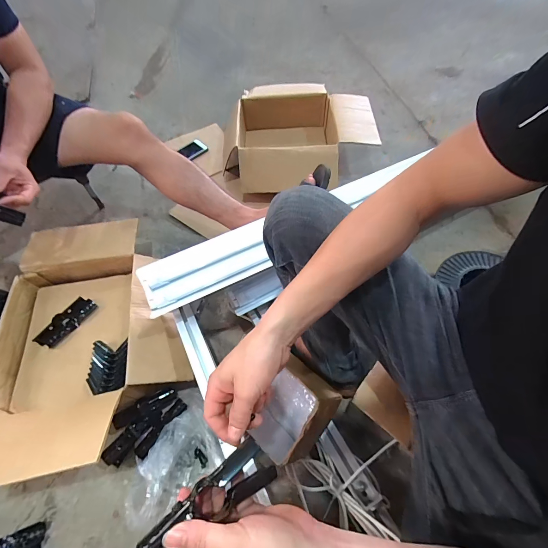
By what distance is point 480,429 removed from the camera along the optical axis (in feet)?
1.14

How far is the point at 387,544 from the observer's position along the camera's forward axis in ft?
0.89

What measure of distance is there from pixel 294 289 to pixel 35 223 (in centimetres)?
110.2

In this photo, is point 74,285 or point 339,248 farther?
point 74,285

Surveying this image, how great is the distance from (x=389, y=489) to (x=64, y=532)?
0.64m

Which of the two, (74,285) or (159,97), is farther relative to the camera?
(159,97)

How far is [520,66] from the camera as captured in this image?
134.8cm

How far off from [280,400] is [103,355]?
15.30 inches

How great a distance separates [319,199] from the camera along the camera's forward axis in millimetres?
396

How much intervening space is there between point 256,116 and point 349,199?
628 millimetres

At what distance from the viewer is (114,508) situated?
0.59m

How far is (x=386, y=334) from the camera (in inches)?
16.26

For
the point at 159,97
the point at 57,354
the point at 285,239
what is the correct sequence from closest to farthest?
the point at 285,239 < the point at 57,354 < the point at 159,97

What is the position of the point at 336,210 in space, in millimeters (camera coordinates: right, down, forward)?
(84, -84, 396)

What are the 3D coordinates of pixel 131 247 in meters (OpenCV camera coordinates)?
(-0.353, -0.065, 0.733)

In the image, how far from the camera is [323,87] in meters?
1.10

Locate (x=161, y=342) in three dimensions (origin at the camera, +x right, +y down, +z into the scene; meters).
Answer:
(-0.246, 0.150, 0.646)

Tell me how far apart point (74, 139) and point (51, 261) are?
29.7cm

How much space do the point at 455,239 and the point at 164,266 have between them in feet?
2.61

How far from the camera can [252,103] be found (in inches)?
42.58

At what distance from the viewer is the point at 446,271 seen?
0.72 metres

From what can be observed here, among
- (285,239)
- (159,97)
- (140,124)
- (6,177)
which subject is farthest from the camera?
(159,97)

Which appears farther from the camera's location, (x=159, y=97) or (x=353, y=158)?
(x=159, y=97)
